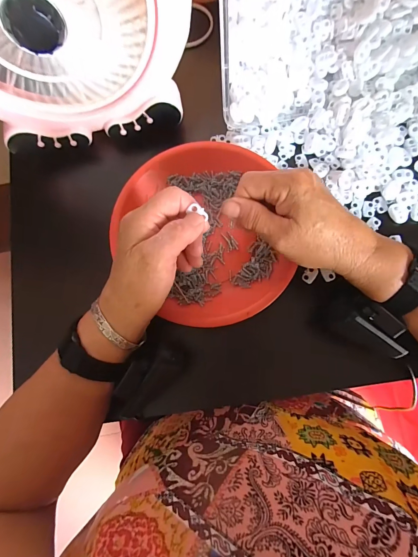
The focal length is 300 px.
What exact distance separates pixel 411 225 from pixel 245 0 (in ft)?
0.977

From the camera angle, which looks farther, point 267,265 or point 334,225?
point 267,265

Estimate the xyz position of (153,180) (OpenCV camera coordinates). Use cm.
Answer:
(-6.1, -10.9, 33.2)

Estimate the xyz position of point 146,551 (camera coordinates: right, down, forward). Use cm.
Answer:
(-4.1, 18.0, 19.9)

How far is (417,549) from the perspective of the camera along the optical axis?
16.1 cm

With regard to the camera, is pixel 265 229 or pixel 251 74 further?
pixel 251 74

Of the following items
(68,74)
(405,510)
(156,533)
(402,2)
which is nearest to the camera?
(405,510)

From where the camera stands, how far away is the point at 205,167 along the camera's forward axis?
33.7 centimetres

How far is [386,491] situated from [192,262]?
22.0 cm

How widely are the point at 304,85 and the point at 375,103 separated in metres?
0.081

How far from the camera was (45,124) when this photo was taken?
320 mm

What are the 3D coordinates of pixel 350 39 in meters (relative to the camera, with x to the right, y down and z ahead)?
(0.154, -0.260, 0.324)

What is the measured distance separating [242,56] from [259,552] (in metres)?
0.438

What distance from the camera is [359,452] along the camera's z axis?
8.89 inches

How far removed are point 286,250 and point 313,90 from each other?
21.8 cm

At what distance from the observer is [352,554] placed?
170mm

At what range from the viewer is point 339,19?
0.321 meters

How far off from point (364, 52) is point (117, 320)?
0.374 meters

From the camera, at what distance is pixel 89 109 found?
12.56 inches

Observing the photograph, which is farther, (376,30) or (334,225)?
(376,30)

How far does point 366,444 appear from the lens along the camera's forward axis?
0.241 metres

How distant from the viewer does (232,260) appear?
32.7 cm

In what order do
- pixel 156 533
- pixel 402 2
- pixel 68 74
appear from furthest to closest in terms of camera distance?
pixel 402 2
pixel 68 74
pixel 156 533
